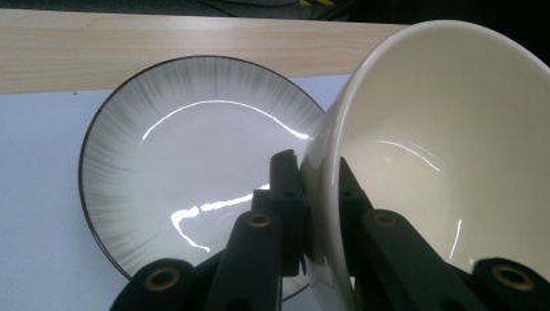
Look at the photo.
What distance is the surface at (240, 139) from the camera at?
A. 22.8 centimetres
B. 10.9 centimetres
A. 22.8 centimetres

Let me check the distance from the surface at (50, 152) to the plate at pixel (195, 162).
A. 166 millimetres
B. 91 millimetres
B. 91 millimetres

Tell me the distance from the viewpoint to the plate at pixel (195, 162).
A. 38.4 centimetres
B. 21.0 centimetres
B. 21.0 centimetres

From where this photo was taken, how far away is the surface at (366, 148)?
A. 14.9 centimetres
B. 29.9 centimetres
A. 14.9 centimetres

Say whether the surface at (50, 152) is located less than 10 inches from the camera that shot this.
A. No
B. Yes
B. Yes

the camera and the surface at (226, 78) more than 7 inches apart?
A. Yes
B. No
A. Yes

